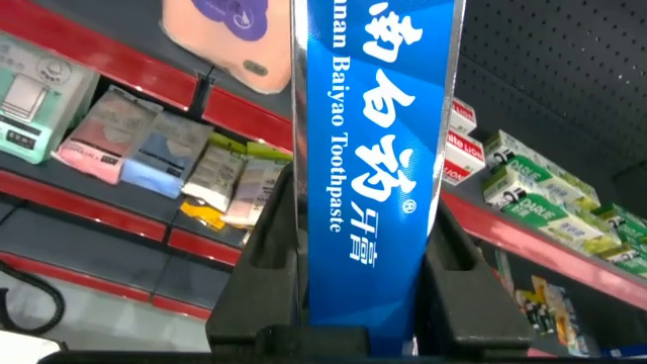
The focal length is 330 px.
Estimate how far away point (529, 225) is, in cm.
49.0
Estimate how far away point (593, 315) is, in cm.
110.8
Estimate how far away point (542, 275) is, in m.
1.110
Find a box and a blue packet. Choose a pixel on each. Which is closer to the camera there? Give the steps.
Box: at (463, 148), depth ≈ 41.9 cm
Blue packet: at (158, 166), depth ≈ 69.5 cm
Comparison: 41.9 < 69.5
Closer: box
